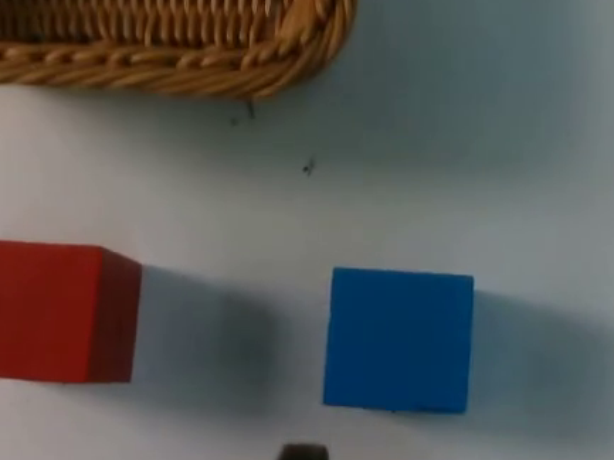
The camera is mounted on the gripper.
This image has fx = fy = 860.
How much is the width of the blue cube seen at x=399, y=338?
Just about 50 mm.
the depth at the blue cube seen at x=399, y=338?
Its depth is about 303 mm.
